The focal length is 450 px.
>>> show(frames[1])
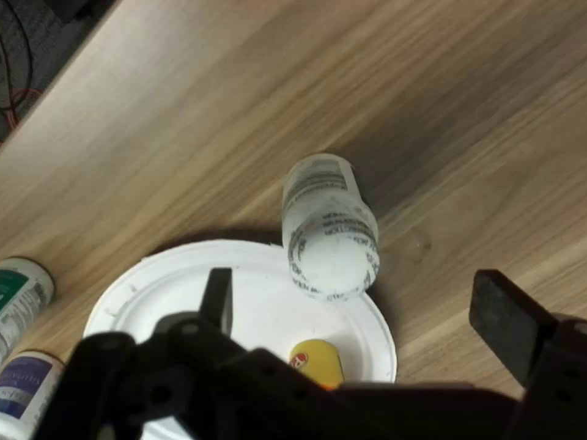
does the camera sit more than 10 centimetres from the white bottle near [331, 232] Yes.
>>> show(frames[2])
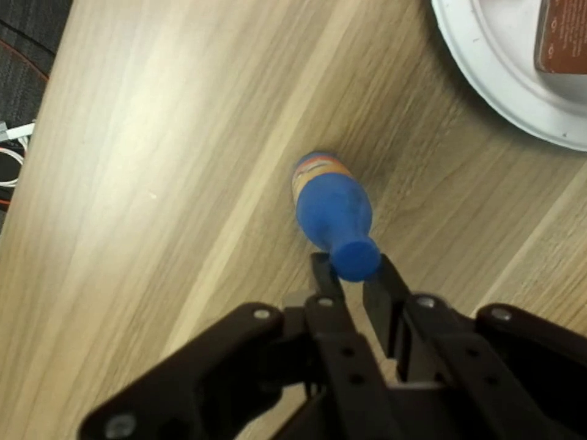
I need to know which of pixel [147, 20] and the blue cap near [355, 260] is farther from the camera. Pixel [147, 20] is the more distant one.
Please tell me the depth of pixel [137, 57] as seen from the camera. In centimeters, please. It's about 23.1 centimetres away.
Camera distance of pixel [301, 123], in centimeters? Estimated at 24.5 centimetres.
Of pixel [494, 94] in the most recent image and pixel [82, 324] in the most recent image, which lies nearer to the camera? Pixel [494, 94] in the most recent image sits closer.
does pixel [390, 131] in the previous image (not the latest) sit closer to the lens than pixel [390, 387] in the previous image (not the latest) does No.
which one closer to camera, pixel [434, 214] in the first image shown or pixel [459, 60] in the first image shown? Closer: pixel [459, 60] in the first image shown
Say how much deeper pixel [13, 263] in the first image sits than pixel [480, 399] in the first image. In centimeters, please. Something like 18.9 centimetres.
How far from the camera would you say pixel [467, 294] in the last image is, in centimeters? Roughly 28.4 centimetres.
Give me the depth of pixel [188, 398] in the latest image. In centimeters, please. About 8.8 centimetres.
